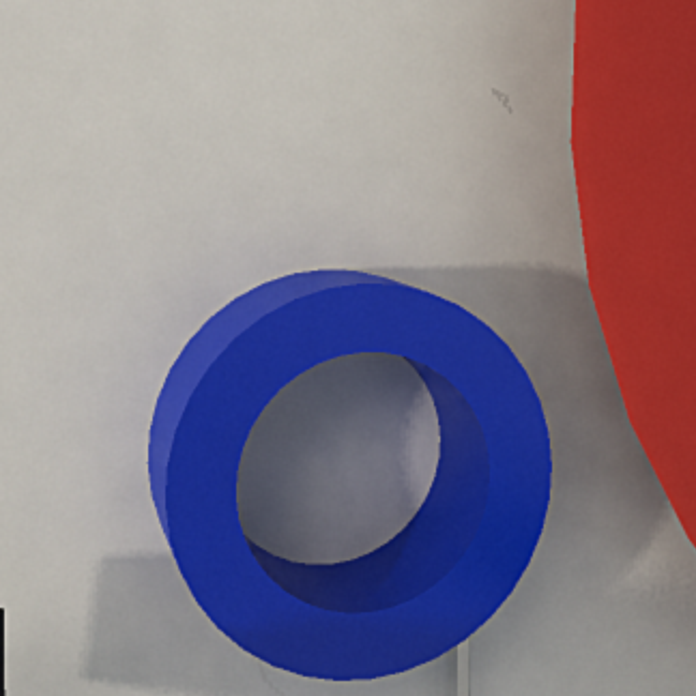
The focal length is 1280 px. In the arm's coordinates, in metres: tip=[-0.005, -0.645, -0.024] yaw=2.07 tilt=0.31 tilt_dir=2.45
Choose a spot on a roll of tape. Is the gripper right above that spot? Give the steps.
Roll of tape: at (428, 555)
Spot straight below the gripper: (335, 649)
Error right in the image ≈ 0.014 m
Error up in the image ≈ 0.009 m
Image right, in the arm's axes = (cos(yaw), sin(yaw)) = (cos(2.07), sin(2.07)) = (-0.479, 0.878)
Image up, in the arm's axes = (-sin(yaw), cos(yaw)) = (-0.878, -0.479)
Move = error right · image right + error up · image up = 0.014 · (-0.479, 0.878) + 0.009 · (-0.878, -0.479) = (-0.015, 0.008) m
Target = tip + move = (-0.005, -0.645) + (-0.015, 0.008) = (-0.020, -0.637) m
Distance to move = √((-0.015)² + 0.008²) = 0.017 m
Lined up (within 0.02 m)? 0.017 < 0.02, so yes
